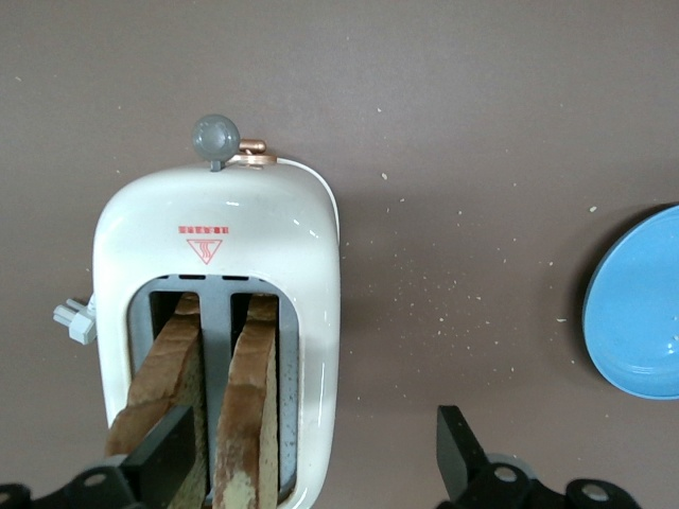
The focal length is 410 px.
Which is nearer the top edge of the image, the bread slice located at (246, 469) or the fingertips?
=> The fingertips.
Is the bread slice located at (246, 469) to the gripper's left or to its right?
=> Left.
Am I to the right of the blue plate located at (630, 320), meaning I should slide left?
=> No.
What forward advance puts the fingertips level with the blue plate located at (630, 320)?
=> 9.3 inches.
